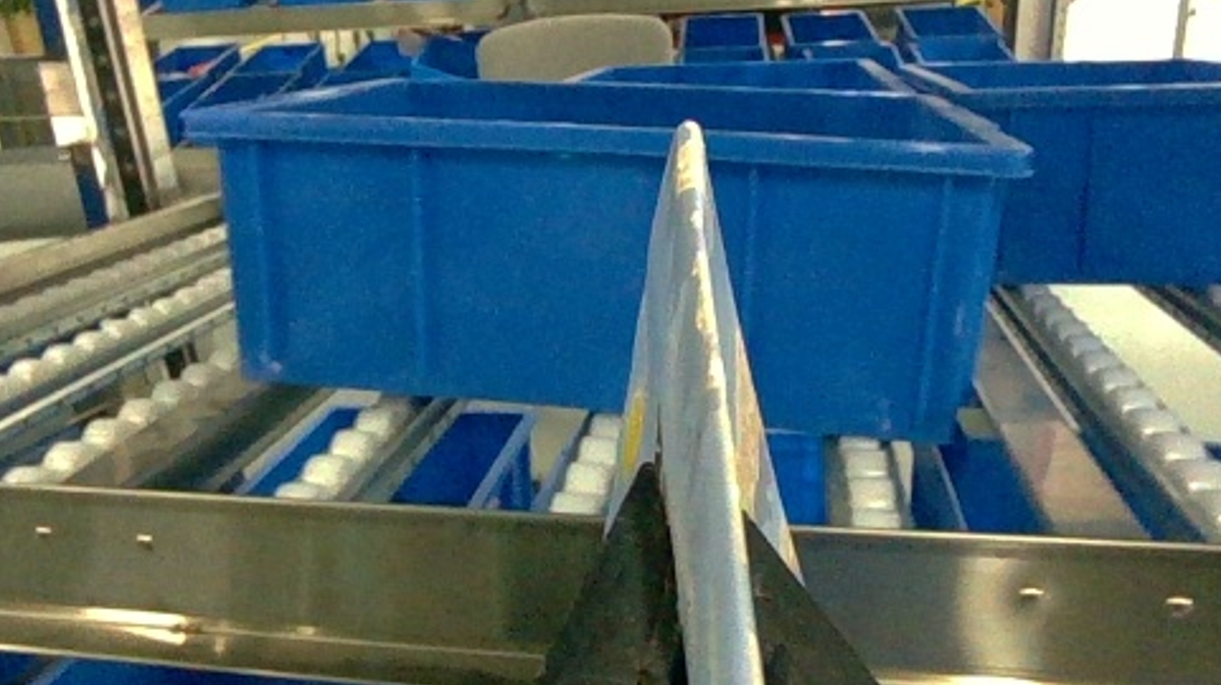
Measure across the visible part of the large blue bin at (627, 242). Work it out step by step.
Actual size: about 44.0 cm
Edge pixels: (226, 206), (987, 275)
Size in the image = sqrt((987 - 226)^2 + (275 - 206)^2) = 764 px
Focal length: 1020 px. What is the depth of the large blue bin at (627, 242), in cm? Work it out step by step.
Depth = focal length * actual size / size in the image = 1020 * 44.0 / 764 = 58.7 cm
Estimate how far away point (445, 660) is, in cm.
51.4
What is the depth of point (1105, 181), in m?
0.824
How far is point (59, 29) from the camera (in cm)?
123.7
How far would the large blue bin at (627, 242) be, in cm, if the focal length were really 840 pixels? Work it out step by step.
Depth = focal length * actual size / size in the image = 840 * 44.0 / 764 = 48.4 cm
